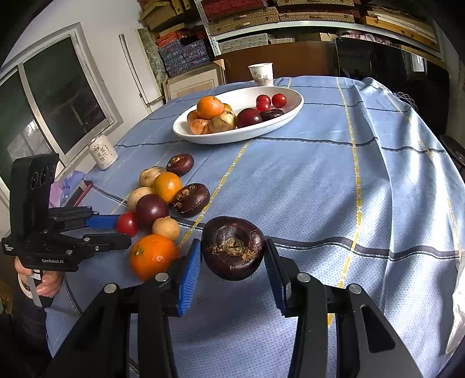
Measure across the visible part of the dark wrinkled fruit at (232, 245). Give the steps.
Actual size ≈ 4.3 cm
Endpoints: (232, 217), (232, 280)
Size in the image = 280 - 217 = 63 px
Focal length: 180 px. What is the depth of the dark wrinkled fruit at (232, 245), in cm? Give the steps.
Distance = focal length · actual size / size in the image = 180 · 4.3 / 63 = 12.3 cm
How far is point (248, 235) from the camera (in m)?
0.116
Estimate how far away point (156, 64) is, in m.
1.259
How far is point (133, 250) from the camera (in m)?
0.130
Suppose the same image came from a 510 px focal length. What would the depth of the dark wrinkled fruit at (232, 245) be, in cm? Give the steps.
Distance = focal length · actual size / size in the image = 510 · 4.3 / 63 = 34.8 cm
